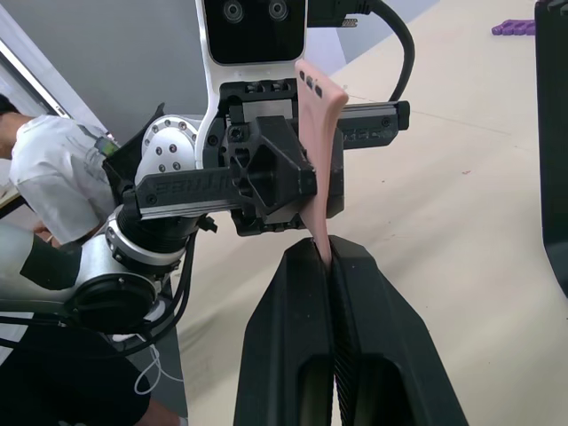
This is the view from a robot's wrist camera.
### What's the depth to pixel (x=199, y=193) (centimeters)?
14 centimeters

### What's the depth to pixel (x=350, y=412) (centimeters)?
7 centimeters

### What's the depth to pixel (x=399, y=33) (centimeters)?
18 centimeters

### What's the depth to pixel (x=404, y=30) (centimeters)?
18 centimeters

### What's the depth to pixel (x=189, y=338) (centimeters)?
34 centimeters

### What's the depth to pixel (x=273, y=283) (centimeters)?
7 centimeters

